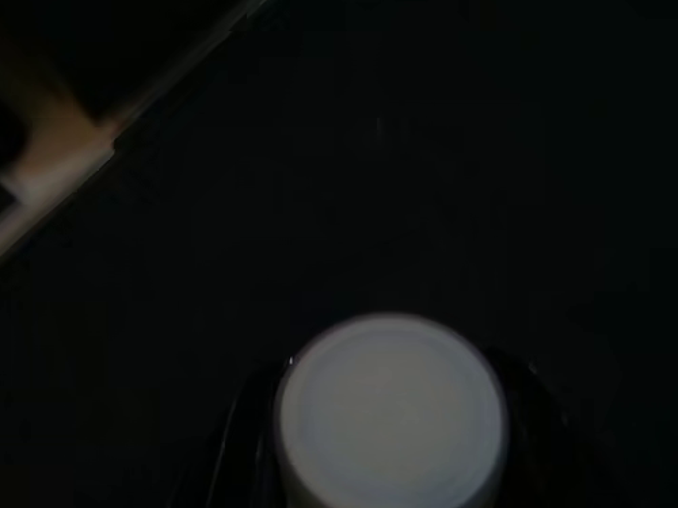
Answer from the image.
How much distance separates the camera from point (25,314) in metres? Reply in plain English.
The camera is 0.615 m from point (25,314).
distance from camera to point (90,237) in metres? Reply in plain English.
I'd say 0.640 m.
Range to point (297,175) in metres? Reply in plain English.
I'd say 0.668 m.
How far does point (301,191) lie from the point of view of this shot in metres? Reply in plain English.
About 0.664 m from the camera.
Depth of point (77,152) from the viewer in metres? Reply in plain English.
0.666 m.
